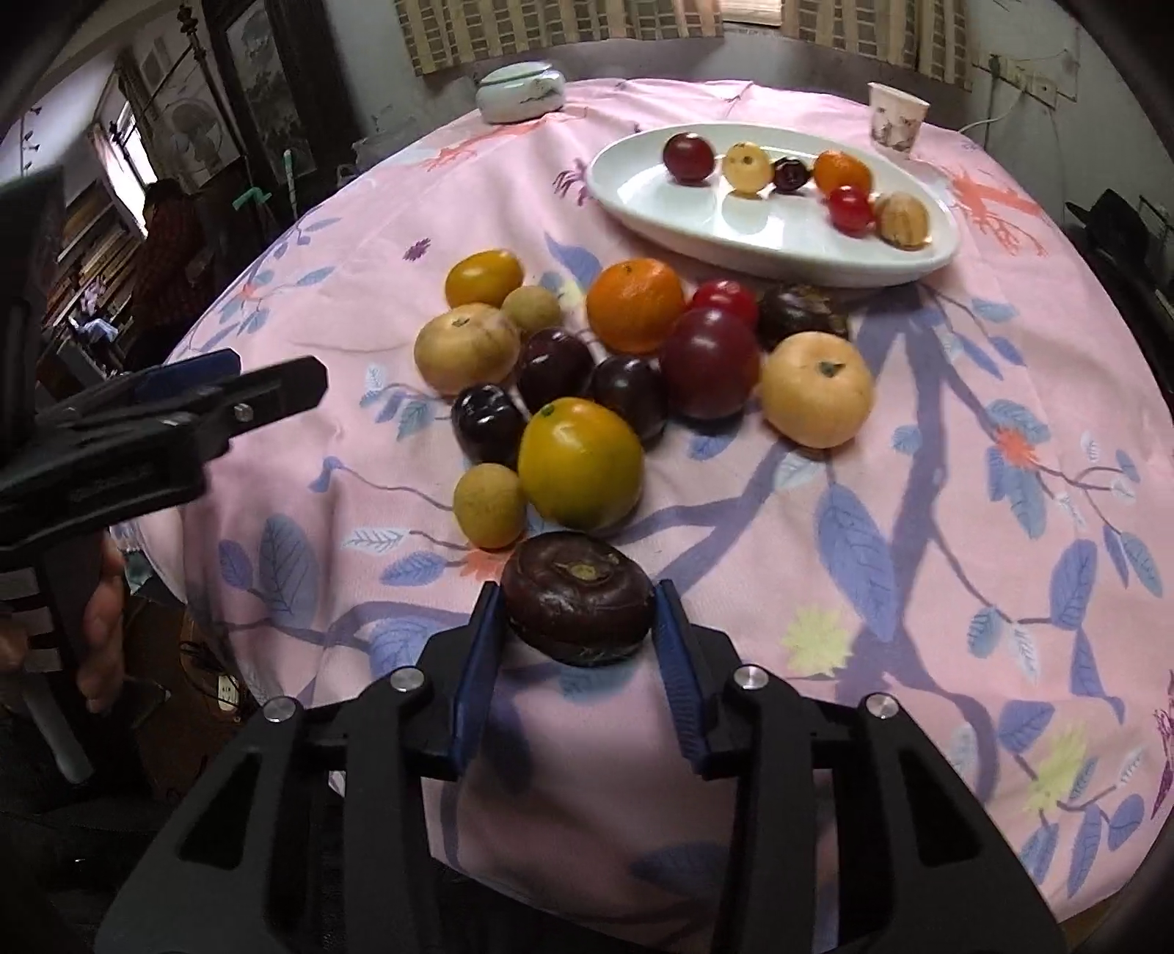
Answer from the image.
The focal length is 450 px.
Is the yellow fruit located at (580,461) slimmer than 2 cm?
No
Is the width of the dark fruit located at (577,597) shorter than 6 cm?
Yes
The location of the dark fruit located at (577,597): how do I move the yellow fruit located at (580,461) there, using the camera's left/right, up/down and forward/back?
0 cm left; 3 cm down; 2 cm back
